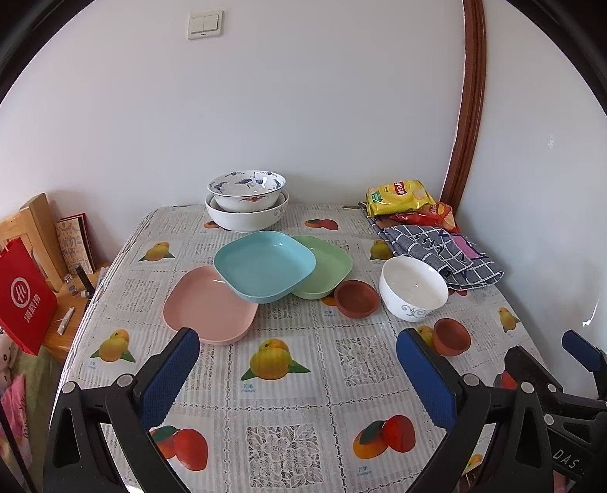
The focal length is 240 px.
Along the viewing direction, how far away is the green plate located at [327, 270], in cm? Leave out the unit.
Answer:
44.1
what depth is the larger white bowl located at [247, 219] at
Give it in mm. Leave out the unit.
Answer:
469
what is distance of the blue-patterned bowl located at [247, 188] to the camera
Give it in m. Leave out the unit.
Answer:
0.598
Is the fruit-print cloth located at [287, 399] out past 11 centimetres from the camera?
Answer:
yes
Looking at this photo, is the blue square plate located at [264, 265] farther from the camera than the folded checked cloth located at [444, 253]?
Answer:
no
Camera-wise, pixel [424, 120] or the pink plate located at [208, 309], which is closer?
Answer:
pink plate located at [208, 309]
